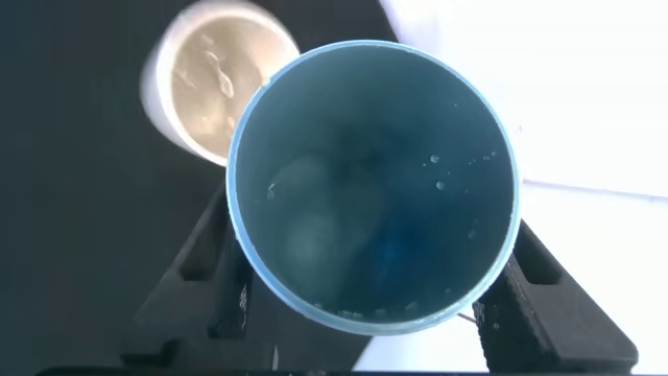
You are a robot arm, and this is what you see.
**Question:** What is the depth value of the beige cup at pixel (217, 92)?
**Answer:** Roughly 0.247 m.

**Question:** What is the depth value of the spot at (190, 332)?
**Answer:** Roughly 0.066 m.

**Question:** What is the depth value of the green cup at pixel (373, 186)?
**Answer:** Roughly 0.137 m.

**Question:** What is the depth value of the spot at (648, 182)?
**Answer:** Roughly 0.380 m.

